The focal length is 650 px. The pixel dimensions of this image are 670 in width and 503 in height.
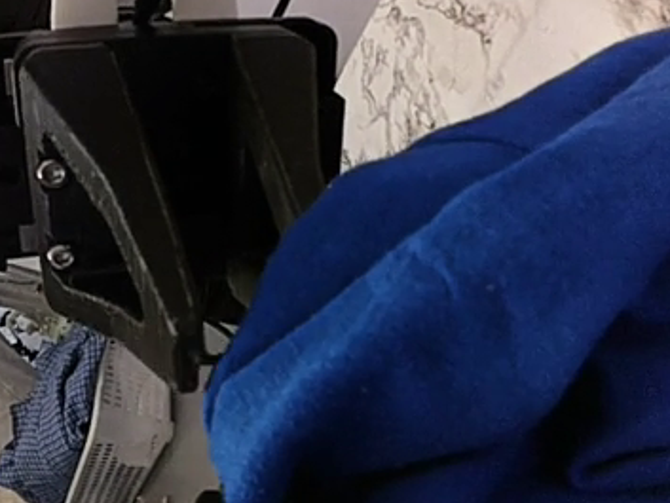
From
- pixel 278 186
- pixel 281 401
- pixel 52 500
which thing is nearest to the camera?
pixel 281 401

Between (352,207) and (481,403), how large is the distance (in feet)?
0.11

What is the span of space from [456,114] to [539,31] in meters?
0.08

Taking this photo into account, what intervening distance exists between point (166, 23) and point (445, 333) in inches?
4.52

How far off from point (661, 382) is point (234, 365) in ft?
0.24

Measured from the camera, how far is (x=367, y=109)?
0.51 m

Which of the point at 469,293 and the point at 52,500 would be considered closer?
the point at 469,293

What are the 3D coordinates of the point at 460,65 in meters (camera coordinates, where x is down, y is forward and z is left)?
(-0.114, 0.394, -0.080)

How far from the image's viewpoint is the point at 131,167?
0.367 feet

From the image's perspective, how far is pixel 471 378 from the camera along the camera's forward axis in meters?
0.09

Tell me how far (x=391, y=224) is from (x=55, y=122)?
69mm

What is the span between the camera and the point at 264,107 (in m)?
0.13

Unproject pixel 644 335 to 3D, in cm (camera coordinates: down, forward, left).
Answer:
(1.5, 10.6, -5.4)

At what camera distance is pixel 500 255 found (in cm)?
8.7

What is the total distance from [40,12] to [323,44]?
0.10m

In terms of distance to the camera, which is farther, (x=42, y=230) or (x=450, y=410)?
(x=42, y=230)

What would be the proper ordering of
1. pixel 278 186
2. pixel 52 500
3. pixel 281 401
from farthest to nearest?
pixel 52 500 → pixel 278 186 → pixel 281 401

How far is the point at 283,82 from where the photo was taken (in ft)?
0.46

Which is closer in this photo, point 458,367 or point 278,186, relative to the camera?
point 458,367

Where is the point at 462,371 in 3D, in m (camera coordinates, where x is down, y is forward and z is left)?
(0.016, 0.086, -0.017)

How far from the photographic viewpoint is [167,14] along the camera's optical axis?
15.9cm

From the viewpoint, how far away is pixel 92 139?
11.4cm

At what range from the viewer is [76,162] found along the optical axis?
0.386ft
